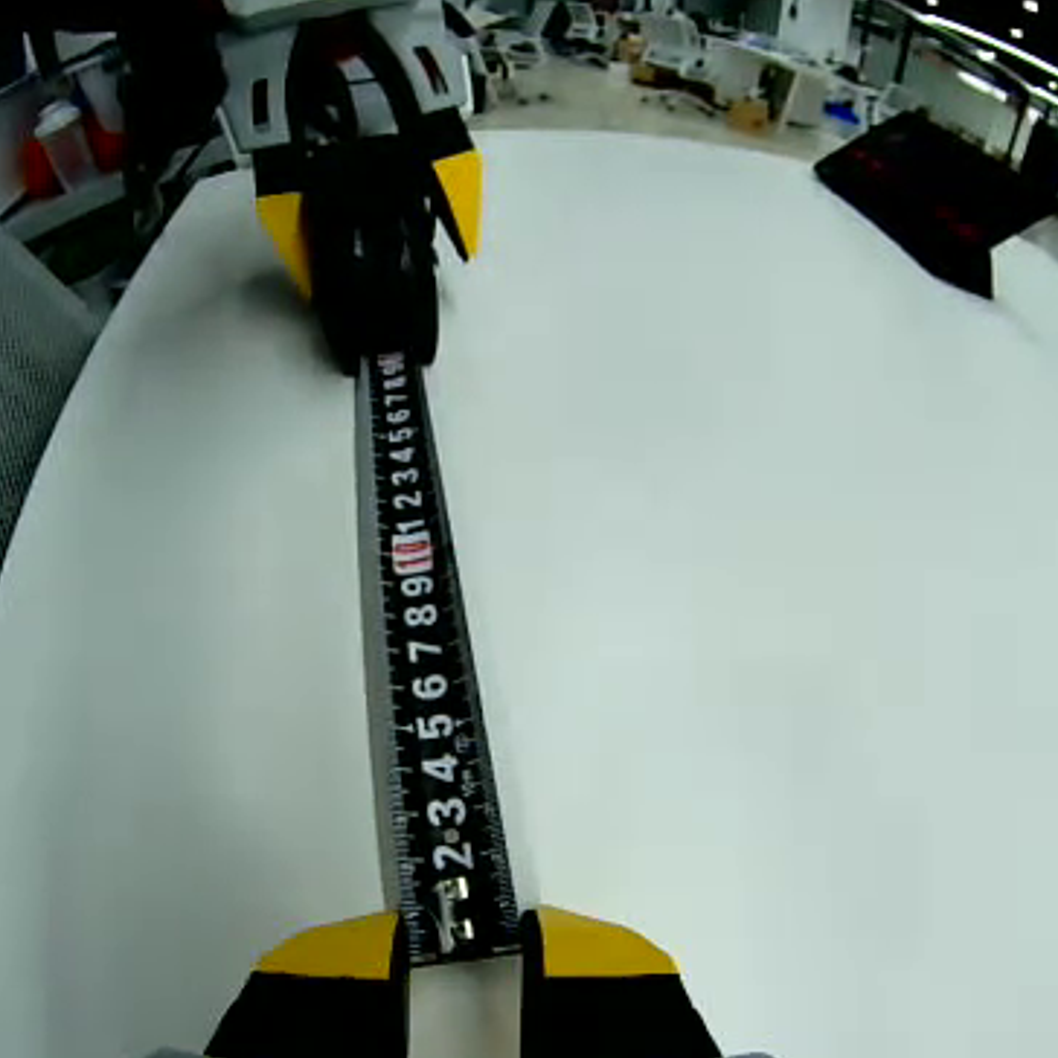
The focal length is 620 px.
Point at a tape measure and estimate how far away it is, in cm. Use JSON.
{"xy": [454, 899], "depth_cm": 11.6}
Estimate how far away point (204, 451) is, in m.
0.201
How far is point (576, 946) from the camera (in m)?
0.088
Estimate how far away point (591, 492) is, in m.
0.185
